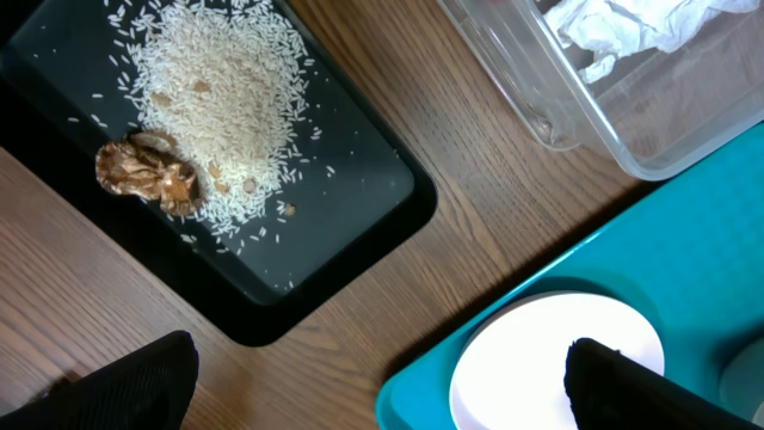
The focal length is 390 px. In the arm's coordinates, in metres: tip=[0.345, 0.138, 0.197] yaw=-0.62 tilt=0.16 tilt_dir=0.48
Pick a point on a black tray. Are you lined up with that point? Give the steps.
Black tray: pixel (364, 208)
Going straight down, the gripper lands at: (363, 177)
Gap right in the picture ≈ 0.000 m
Gap up in the picture ≈ -0.024 m
Picture right, in the arm's axes = (cos(yaw), sin(yaw)) = (cos(-0.62), sin(-0.62)) = (0.814, -0.581)
Picture up, in the arm's axes = (-sin(yaw), cos(yaw)) = (0.581, 0.814)
Move = gap right × picture right + gap up × picture up = 0.000 × (0.814, -0.581) + (-0.024) × (0.581, 0.814) = (-0.014, -0.020) m
New position = tip + move = (0.345, 0.138) + (-0.014, -0.020) = (0.331, 0.118) m
Length of the move = √((-0.014)² + (-0.020)²) = 0.024 m
Lined up (within 0.02 m)? 0.024 ≥ 0.02, so no
